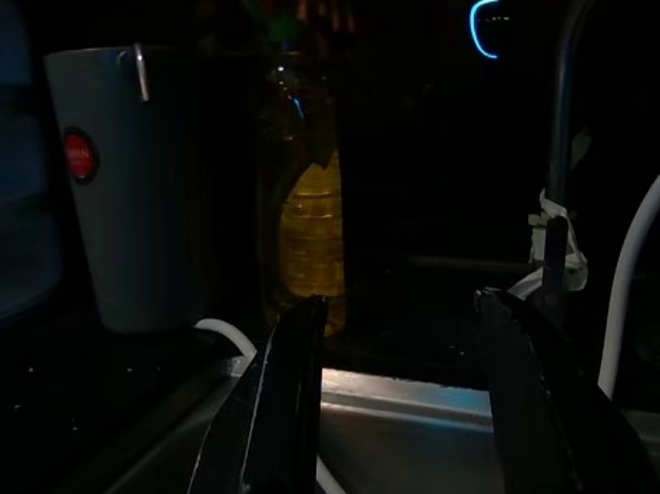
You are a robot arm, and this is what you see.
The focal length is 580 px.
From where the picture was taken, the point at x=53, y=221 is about 24.9 inches away.
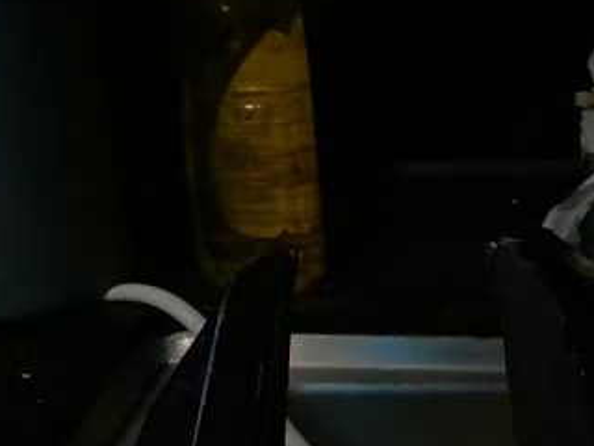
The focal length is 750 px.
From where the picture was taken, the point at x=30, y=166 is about 16.9 inches away.
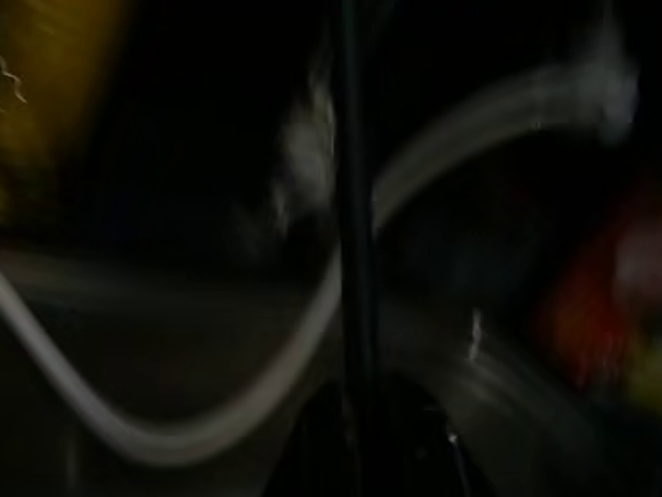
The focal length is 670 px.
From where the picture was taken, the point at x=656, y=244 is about 23.2 inches away.
